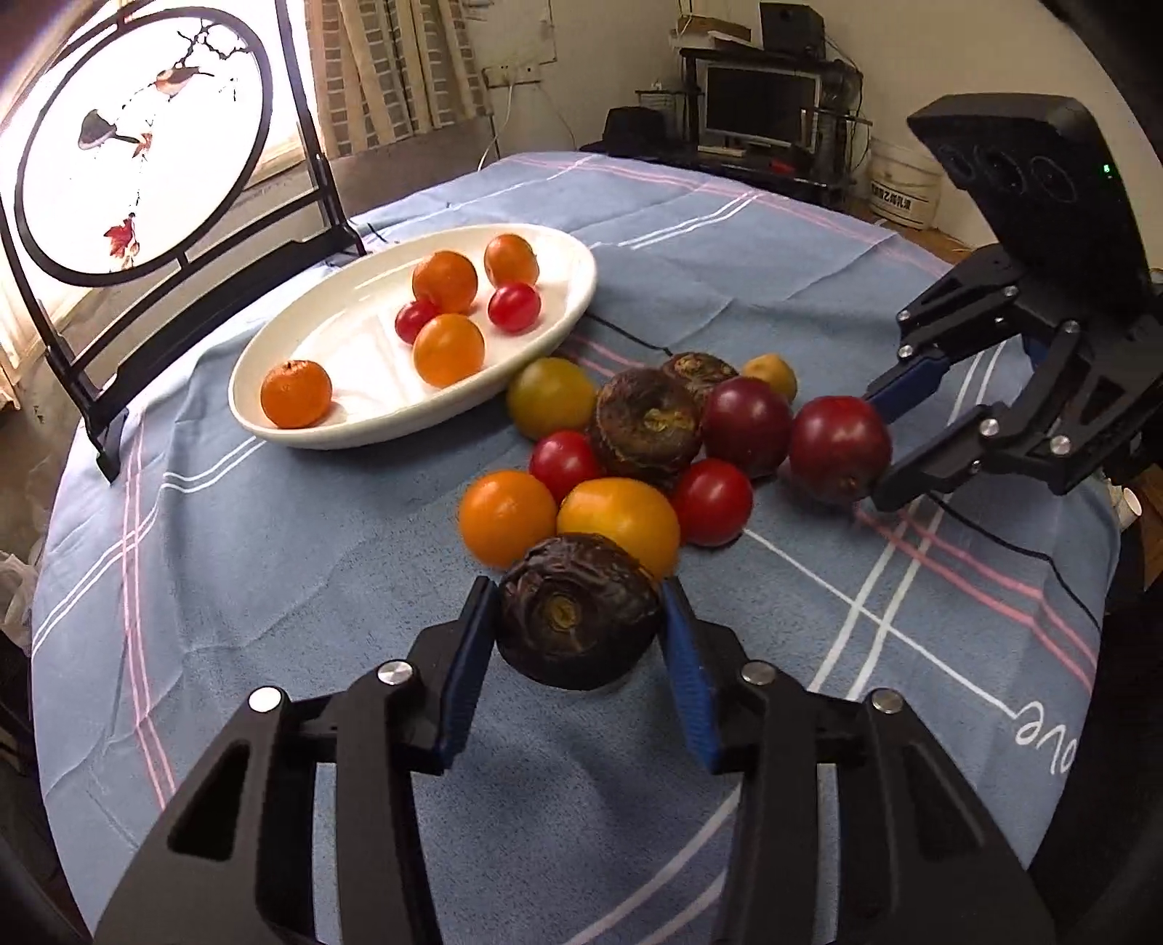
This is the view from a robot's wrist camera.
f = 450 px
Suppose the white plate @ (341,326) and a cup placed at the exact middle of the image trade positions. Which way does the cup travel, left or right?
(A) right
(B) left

(B)

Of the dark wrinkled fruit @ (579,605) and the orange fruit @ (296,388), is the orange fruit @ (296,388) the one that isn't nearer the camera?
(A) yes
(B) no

(A)

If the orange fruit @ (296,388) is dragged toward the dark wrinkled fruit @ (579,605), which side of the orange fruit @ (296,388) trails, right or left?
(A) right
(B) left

(B)

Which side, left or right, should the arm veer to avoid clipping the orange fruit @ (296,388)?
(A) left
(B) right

(B)

